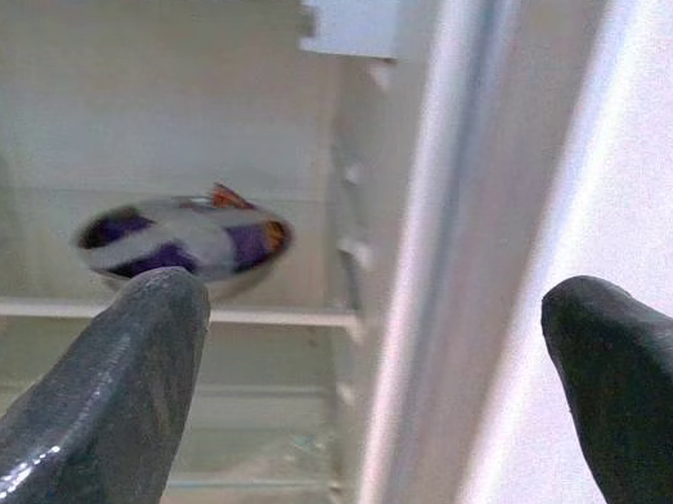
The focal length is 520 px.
How far away does the spot at pixel (557, 288) sit from the point where this was shot? Use a full sentence. The distance from the camera to the spot at pixel (557, 288) is 0.099m.
I want to know how far the spot at pixel (633, 336) is from the camera. Use a full sentence. The estimated depth of the spot at pixel (633, 336) from the camera is 0.075m.
camera to the spot at pixel (323, 133) distance pls
Use a full sentence. The estimated depth of the spot at pixel (323, 133) from the camera is 0.558m.
Of the spot at pixel (14, 130) and the spot at pixel (149, 480), which has the smaller depth? Use a full sentence. The nearer to the camera, of the spot at pixel (14, 130) and the spot at pixel (149, 480), is the spot at pixel (149, 480).
what is distance of the spot at pixel (599, 378) to the camera
Use a full sentence. The range from the camera to the spot at pixel (599, 378) is 0.083m.
How far would I have to move to get from the spot at pixel (149, 480) to the spot at pixel (633, 336) in a straight line? Use a full sentence. A straight line from the spot at pixel (149, 480) to the spot at pixel (633, 336) would be 0.072m long.
